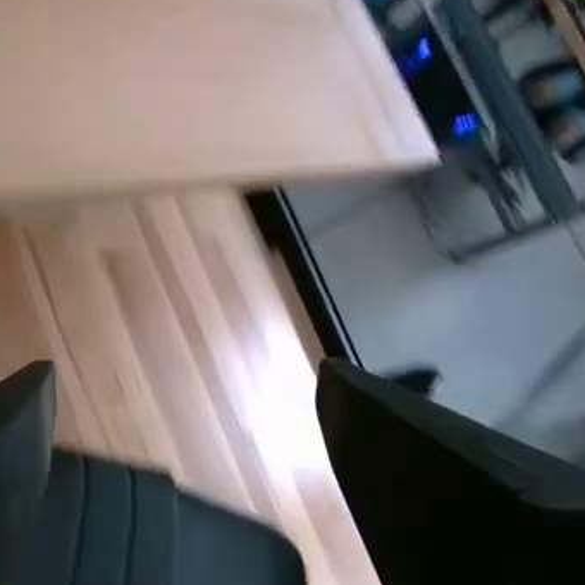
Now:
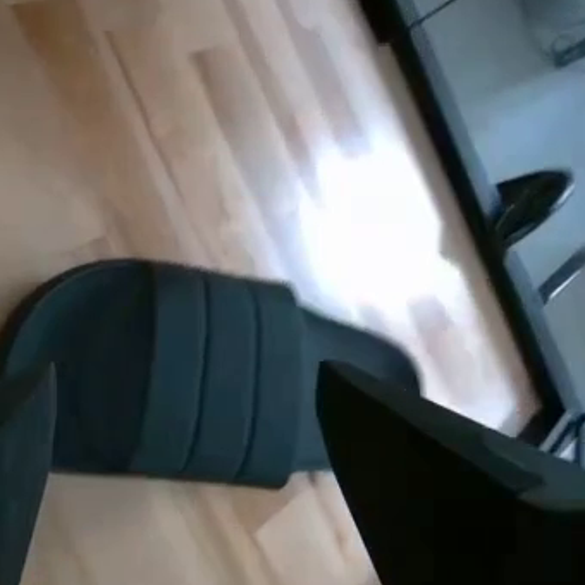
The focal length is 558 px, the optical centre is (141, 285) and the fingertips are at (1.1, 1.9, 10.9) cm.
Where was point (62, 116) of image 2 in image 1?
out of view
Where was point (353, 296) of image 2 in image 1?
[247, 482]
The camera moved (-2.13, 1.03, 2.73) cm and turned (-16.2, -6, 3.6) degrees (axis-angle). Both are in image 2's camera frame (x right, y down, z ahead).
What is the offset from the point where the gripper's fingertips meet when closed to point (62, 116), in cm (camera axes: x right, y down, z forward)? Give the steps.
In image 1: out of view, so can't triangulate
Estimated depth ~ 26.8 cm
Right of the camera = (x - centre x) * depth / focal length = (62 - 141) * 26.8 / 558 = -3.8 cm
Down from the camera = (y - centre y) * depth / focal length = (116 - 285) * 26.8 / 558 = -8.1 cm
Offset = (right, down, depth) - fingertips = (-3.8, -8.1, 26.8) - (1.1, 1.9, 10.9) = (-4.9, -10.0, 15.9) cm
Between the fingers? no
